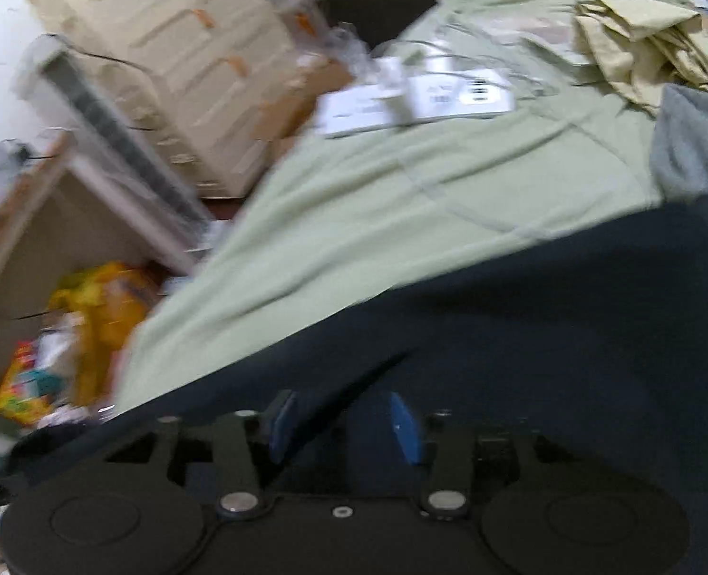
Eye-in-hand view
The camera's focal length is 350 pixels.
Input: Answer this for the image: the white power strip at pixel x=417, y=105 closer to the camera than point x=368, y=235?
a: Yes b: No
Output: b: No
Input: What's the depth of point x=349, y=269 in this frame?
a: 71.0 centimeters b: 45.1 centimeters c: 18.2 centimeters d: 28.6 centimeters
Output: d: 28.6 centimeters
Input: How much further away from here is point x=245, y=152 than point x=441, y=32?
a: 125.4 centimeters b: 80.1 centimeters
Output: b: 80.1 centimeters
Input: Say the depth of point x=406, y=276.
a: 26.2 centimeters b: 40.3 centimeters
Output: a: 26.2 centimeters
Input: Not the pixel distance, the real one: how far is the white power strip at pixel x=417, y=105 from point x=441, y=32?
a: 47.7 centimeters b: 71.1 centimeters c: 21.4 centimeters d: 31.9 centimeters
Output: d: 31.9 centimeters
Input: Straight-line distance, point x=100, y=100 to point x=190, y=256?
a: 63.7 centimeters b: 91.9 centimeters
Output: a: 63.7 centimeters
Input: How far does point x=349, y=269 sit from point x=245, y=152?
a: 86.7 centimeters b: 122.9 centimeters c: 174.3 centimeters d: 61.1 centimeters
Output: b: 122.9 centimeters
Input: Find the distance between point x=100, y=100 and the camera.
a: 79.7 centimeters b: 478.6 centimeters c: 263.3 centimeters d: 144.9 centimeters
Output: a: 79.7 centimeters
